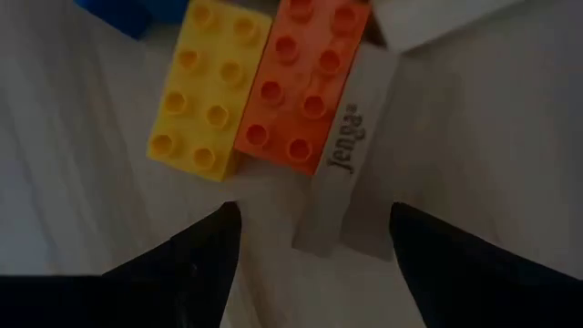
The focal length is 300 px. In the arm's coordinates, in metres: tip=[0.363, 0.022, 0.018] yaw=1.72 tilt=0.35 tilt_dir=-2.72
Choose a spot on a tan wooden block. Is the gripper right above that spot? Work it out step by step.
Tan wooden block: at (350, 173)
Where the gripper would land: (320, 218)
Offset right in the image ~ 0.011 m
Offset up in the image ~ 0.017 m
Image right, in the arm's axes = (cos(yaw), sin(yaw)) = (cos(1.72), sin(1.72)) = (-0.149, 0.989)
Image up, in the arm's axes = (-sin(yaw), cos(yaw)) = (-0.989, -0.149)
Move = offset right * image right + offset up * image up = 0.011 * (-0.149, 0.989) + 0.017 * (-0.989, -0.149) = (-0.018, 0.008) m
New position = tip + move = (0.363, 0.022) + (-0.018, 0.008) = (0.345, 0.030) m
Distance to move = sqrt((-0.018)**2 + 0.008**2) = 0.01970 m
Lined up (within 0.02 m)? 0.01970 < 0.02, so yes
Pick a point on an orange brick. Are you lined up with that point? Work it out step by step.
Orange brick: at (304, 77)
Where the gripper would land: (320, 218)
Offset right in the image ~ -0.006 m
Offset up in the image ~ 0.050 m
Image right, in the arm's axes = (cos(yaw), sin(yaw)) = (cos(1.72), sin(1.72)) = (-0.149, 0.989)
Image up, in the arm's axes = (-sin(yaw), cos(yaw)) = (-0.989, -0.149)
Move = offset right * image right + offset up * image up = -0.006 * (-0.149, 0.989) + 0.050 * (-0.989, -0.149) = (-0.049, -0.013) m
New position = tip + move = (0.363, 0.022) + (-0.049, -0.013) = (0.314, 0.009) m
Distance to move = sqrt((-0.049)**2 + (-0.013)**2) = 0.051 m
Lined up (within 0.02 m)? 0.051 >= 0.02, so no
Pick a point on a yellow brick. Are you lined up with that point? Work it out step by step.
Yellow brick: at (205, 91)
Where the gripper would land: (320, 218)
Offset right in the image ~ -0.043 m
Offset up in the image ~ 0.047 m
Image right, in the arm's axes = (cos(yaw), sin(yaw)) = (cos(1.72), sin(1.72)) = (-0.149, 0.989)
Image up, in the arm's axes = (-sin(yaw), cos(yaw)) = (-0.989, -0.149)
Move = offset right * image right + offset up * image up = -0.043 * (-0.149, 0.989) + 0.047 * (-0.989, -0.149) = (-0.040, -0.050) m
New position = tip + move = (0.363, 0.022) + (-0.040, -0.050) = (0.323, -0.028) m
Distance to move = sqrt((-0.040)**2 + (-0.050)**2) = 0.064 m
Lined up (within 0.02 m)? 0.064 >= 0.02, so no
